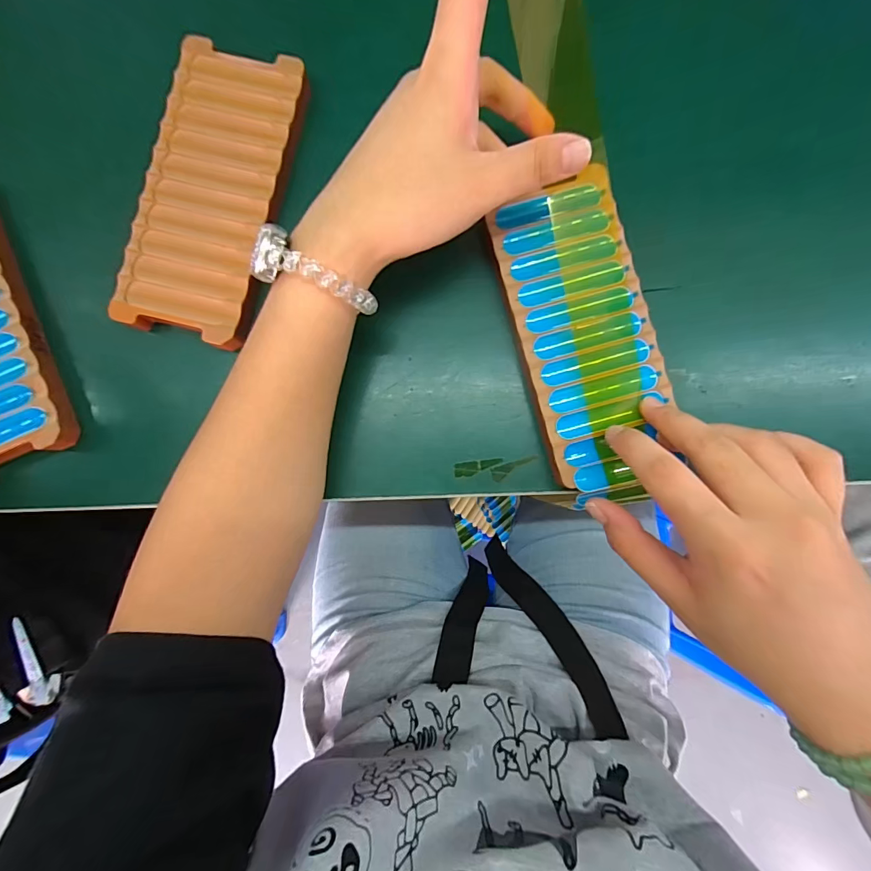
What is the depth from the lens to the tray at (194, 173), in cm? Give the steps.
Opposite edges: (281, 55), (206, 343)
Real span across the view: about 18.1 cm
Apparent span = sqrt((281 - 206)^2 + (343 - 55)^2) = 298 px
Focal length: about 410 px
Depth = focal length * real span / apparent span = 410 * 18.1 / 298 = 24.9 cm
